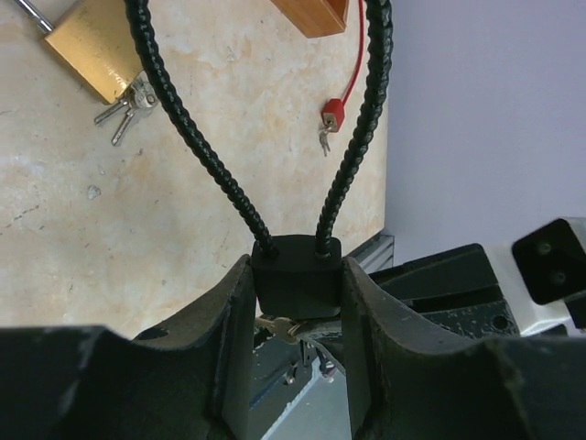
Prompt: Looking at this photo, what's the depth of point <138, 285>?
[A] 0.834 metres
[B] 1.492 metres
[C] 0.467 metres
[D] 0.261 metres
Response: [D] 0.261 metres

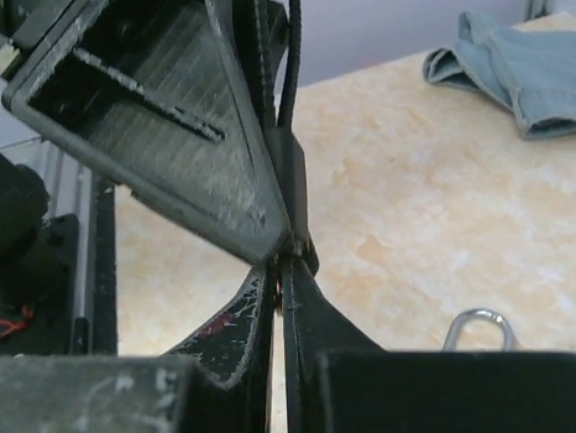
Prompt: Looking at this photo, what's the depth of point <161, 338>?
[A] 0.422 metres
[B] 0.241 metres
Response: [A] 0.422 metres

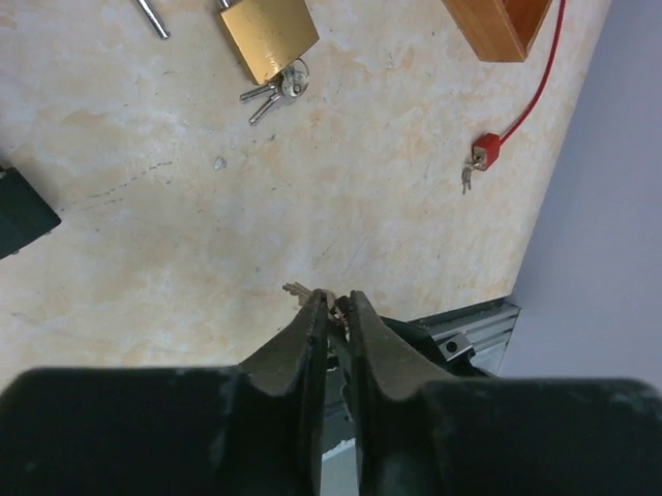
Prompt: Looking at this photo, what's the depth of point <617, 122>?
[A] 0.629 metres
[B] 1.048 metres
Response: [A] 0.629 metres

